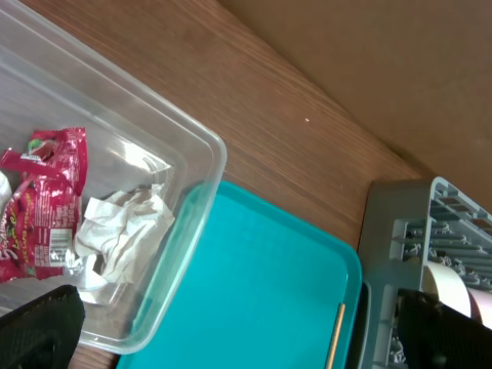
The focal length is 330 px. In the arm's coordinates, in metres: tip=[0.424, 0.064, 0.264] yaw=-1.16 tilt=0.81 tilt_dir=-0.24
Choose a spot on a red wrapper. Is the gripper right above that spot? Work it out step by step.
Red wrapper: pixel (41, 219)
Spot straight below the gripper: (95, 257)
Error right in the picture ≈ -0.045 m
Error up in the picture ≈ 0.033 m
Picture right, in the arm's axes = (cos(yaw), sin(yaw)) = (cos(-1.16), sin(-1.16)) = (0.399, -0.917)
Picture up, in the arm's axes = (-sin(yaw), cos(yaw)) = (0.917, 0.399)
Move = error right × picture right + error up × picture up = -0.045 × (0.399, -0.917) + 0.033 × (0.917, 0.399) = (0.012, 0.054) m
Goal = tip + move = (0.424, 0.064) + (0.012, 0.054) = (0.436, 0.118) m
Distance to move = √(0.012² + 0.054²) = 0.055 m
Lined up (within 0.02 m)? 0.055 ≥ 0.02, so no
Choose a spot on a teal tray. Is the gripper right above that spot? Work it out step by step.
Teal tray: pixel (274, 273)
Spot straight below the gripper: (95, 257)
Error right in the picture ≈ 0.220 m
Error up in the picture ≈ -0.026 m
Picture right, in the arm's axes = (cos(yaw), sin(yaw)) = (cos(-1.16), sin(-1.16)) = (0.399, -0.917)
Picture up, in the arm's axes = (-sin(yaw), cos(yaw)) = (0.917, 0.399)
Move = error right × picture right + error up × picture up = 0.220 × (0.399, -0.917) + (-0.026) × (0.917, 0.399) = (0.064, -0.212) m
Goal = tip + move = (0.424, 0.064) + (0.064, -0.212) = (0.488, -0.148) m
Distance to move = √(0.064² + (-0.212)²) = 0.221 m
Lined up (within 0.02 m)? 0.221 ≥ 0.02, so no
